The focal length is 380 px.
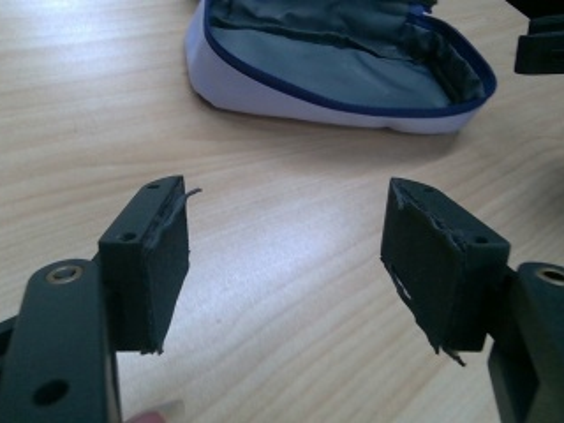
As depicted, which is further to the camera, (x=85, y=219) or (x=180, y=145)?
(x=180, y=145)

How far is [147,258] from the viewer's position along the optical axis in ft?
0.242

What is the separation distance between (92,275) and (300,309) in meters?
0.131

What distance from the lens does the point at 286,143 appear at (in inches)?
9.78

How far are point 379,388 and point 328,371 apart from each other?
0.026 meters

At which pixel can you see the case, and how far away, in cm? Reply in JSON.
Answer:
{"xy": [330, 71], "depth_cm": 29.2}

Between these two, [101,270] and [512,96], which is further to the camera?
[512,96]

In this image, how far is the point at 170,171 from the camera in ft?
0.688

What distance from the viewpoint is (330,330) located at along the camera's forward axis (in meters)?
0.187

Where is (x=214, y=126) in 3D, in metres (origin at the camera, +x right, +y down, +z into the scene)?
(-0.043, -0.054, 0.239)

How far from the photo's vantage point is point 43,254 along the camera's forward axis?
166 millimetres

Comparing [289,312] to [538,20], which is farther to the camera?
[538,20]

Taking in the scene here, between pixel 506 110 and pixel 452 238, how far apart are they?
0.337 metres

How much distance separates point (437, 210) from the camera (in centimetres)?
8.8

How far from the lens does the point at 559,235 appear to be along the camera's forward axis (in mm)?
279

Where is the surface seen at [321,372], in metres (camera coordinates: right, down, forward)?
(0.018, 0.073, 0.174)

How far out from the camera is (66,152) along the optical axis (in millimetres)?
197

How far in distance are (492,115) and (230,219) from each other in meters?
0.268
